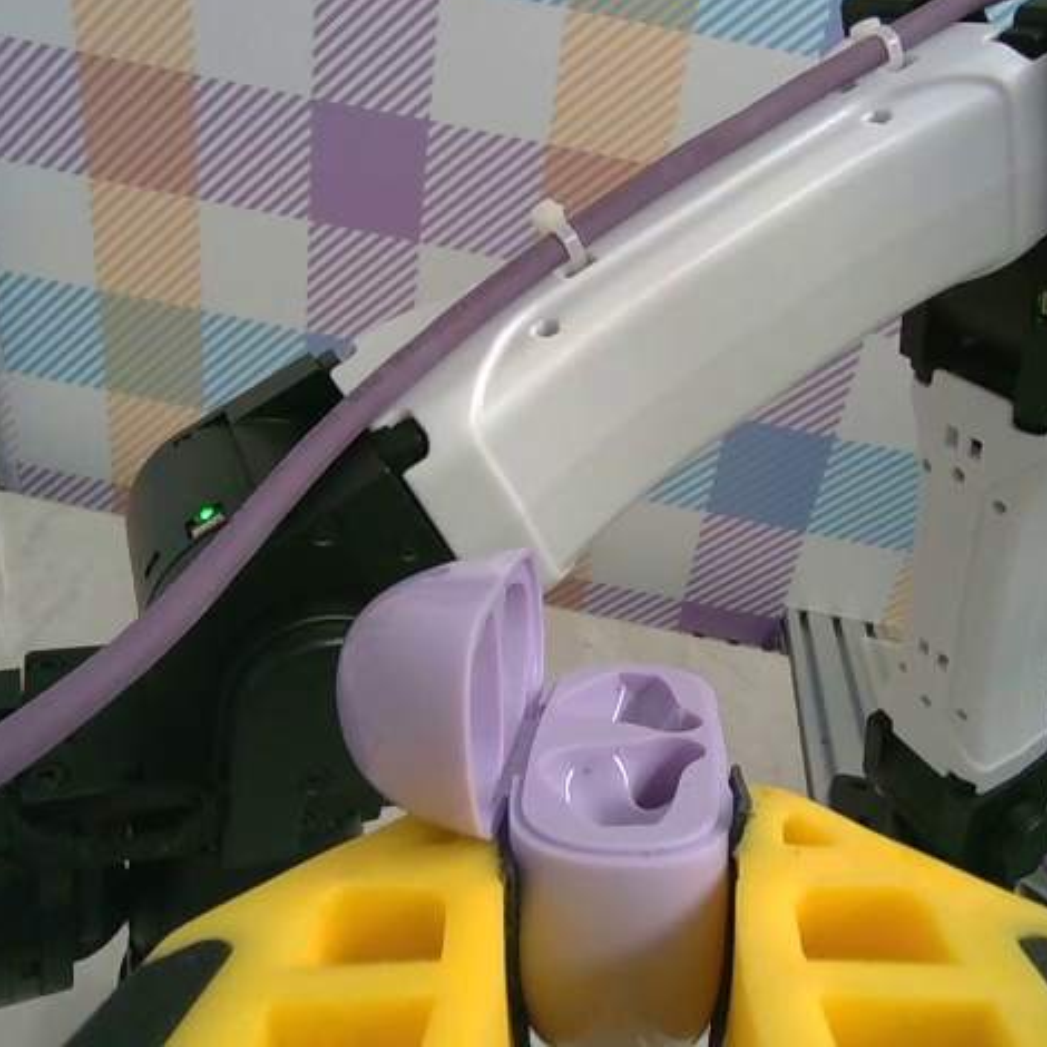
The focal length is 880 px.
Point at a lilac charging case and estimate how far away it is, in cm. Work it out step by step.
Location: (607, 767)
Edge pixels: (430, 573), (714, 994)
Apparent size = √((714 − 430)² + (994 − 573)²) = 508 px
Actual size ≈ 4.6 cm
Depth = focal length × actual size ÷ apparent size = 880 × 4.6 ÷ 508 = 8.0 cm
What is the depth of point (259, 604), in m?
0.16
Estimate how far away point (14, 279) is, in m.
0.72
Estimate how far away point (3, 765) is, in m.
0.15
